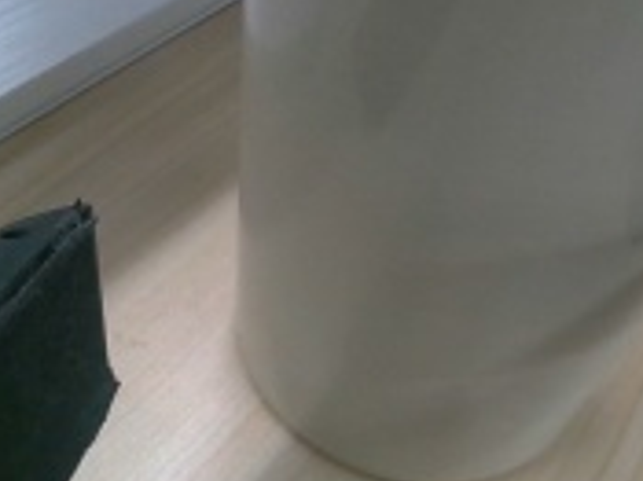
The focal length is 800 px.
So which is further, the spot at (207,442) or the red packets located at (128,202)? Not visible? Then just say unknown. unknown
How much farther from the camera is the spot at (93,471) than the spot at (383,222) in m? Looks like 0.043 metres.
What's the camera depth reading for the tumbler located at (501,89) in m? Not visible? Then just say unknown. It's 0.089 metres away.
